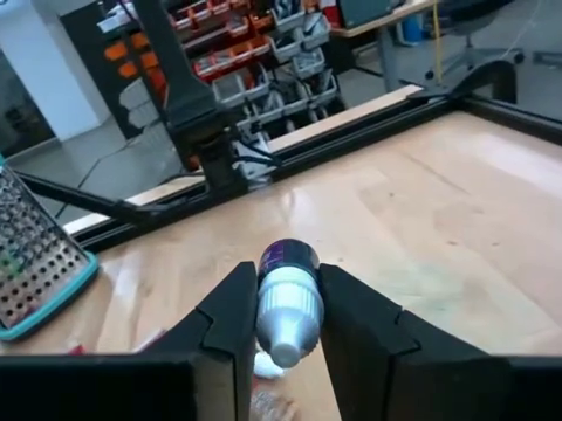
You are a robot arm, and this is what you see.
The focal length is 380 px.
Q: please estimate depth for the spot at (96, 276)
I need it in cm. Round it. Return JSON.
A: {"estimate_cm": 52}
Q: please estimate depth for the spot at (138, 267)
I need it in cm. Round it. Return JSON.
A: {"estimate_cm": 50}
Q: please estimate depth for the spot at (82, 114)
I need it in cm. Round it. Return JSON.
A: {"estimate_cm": 473}
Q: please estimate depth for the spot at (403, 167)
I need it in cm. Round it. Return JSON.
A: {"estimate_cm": 50}
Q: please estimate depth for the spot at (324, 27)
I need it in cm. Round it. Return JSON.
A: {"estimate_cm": 208}
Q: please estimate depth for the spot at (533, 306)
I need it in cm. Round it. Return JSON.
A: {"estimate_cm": 28}
